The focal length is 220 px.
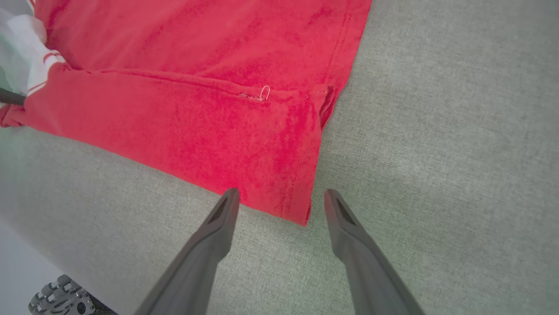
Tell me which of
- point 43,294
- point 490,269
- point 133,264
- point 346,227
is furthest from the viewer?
point 43,294

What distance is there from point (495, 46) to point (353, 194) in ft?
0.521

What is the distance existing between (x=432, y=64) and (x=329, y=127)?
0.300 ft

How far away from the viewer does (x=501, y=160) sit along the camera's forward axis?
143 mm

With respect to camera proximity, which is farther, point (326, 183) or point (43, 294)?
point (43, 294)

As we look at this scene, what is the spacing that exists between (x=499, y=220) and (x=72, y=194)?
1.224 ft

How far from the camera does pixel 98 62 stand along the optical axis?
0.213 metres

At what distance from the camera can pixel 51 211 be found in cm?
22.6

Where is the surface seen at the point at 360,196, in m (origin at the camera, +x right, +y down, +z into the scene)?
(0.059, 0.016, 0.156)

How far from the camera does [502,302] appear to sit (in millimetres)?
134

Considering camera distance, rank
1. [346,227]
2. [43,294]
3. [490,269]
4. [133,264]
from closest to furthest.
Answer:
1. [346,227]
2. [490,269]
3. [133,264]
4. [43,294]

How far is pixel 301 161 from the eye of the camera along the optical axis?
0.521ft

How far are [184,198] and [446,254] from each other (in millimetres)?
204

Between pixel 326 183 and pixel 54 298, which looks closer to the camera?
pixel 326 183

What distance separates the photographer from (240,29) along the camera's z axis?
183 mm

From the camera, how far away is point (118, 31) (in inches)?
8.35

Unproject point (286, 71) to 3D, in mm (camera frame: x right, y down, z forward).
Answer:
(6, -82, 173)

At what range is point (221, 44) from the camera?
186 mm

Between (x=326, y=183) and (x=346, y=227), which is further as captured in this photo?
(x=326, y=183)

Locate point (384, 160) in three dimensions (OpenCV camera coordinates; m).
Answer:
(0.076, -0.010, 0.156)

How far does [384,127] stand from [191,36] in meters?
0.186

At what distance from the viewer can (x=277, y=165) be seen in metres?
0.165

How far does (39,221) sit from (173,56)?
244 mm
